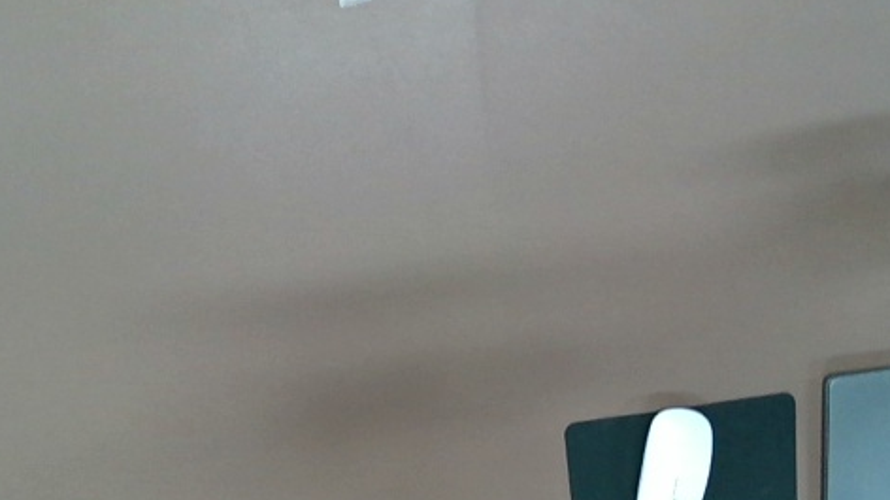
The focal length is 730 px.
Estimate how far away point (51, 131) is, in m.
0.572
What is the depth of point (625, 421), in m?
0.647
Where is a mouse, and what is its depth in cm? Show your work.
Position in the image: (677, 459)
Edges: (644, 461), (707, 474)
Apparent size = √((707 − 644)² + (474 − 461)²) = 64 px
True size ≈ 5.8 cm
Distance = focal length × true size / apparent size = 730 × 5.8 / 64 = 66.2 cm
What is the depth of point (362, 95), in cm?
57.3
